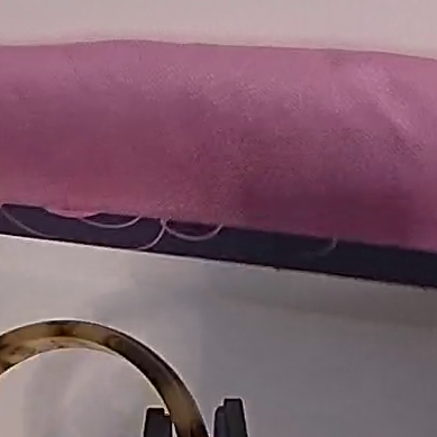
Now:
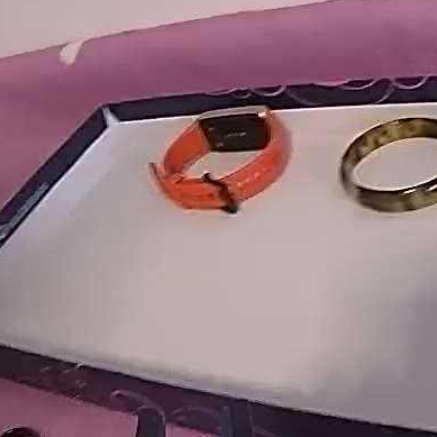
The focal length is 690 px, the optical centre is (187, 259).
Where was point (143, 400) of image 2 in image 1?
out of view
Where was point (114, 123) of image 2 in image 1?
out of view
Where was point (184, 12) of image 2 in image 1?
out of view
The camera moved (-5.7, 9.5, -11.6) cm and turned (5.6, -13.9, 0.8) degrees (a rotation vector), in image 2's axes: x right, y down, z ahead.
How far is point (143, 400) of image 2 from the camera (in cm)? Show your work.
In image 1: out of view, so can't triangulate
Depth ≈ 24.5 cm
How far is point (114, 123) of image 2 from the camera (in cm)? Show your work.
In image 1: out of view, so can't triangulate
Depth ≈ 42.5 cm
